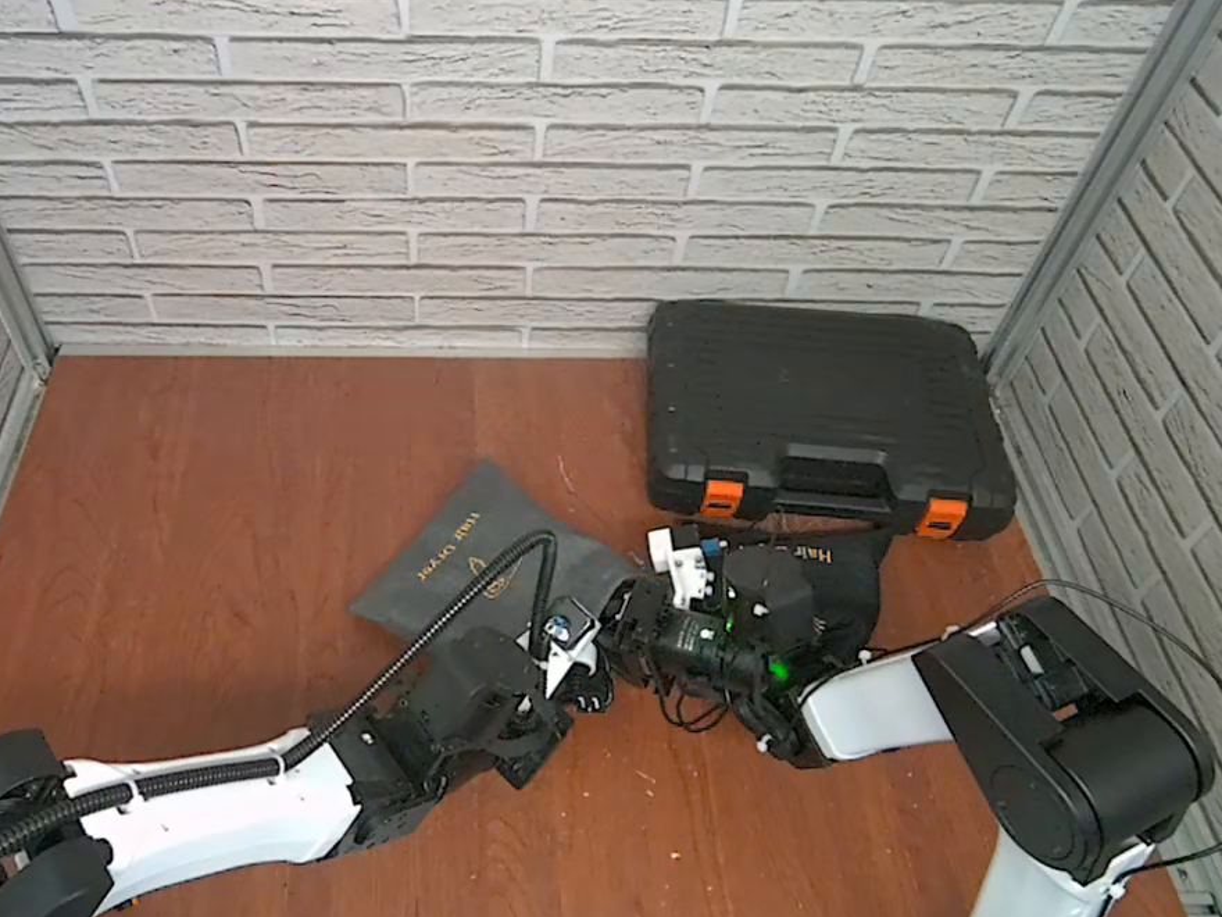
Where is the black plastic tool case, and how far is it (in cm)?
(908, 411), 107.1 cm
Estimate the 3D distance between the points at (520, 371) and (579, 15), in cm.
42.1
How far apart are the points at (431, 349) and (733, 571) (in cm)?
58.5
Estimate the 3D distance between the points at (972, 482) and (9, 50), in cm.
104.0
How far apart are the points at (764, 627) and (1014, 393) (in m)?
0.707
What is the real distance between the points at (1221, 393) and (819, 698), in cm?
52.0
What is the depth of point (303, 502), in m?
1.091
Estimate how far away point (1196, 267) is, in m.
0.935
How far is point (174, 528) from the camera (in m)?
1.069
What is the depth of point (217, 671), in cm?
96.6
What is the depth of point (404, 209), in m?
1.110
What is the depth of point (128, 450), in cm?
113.4
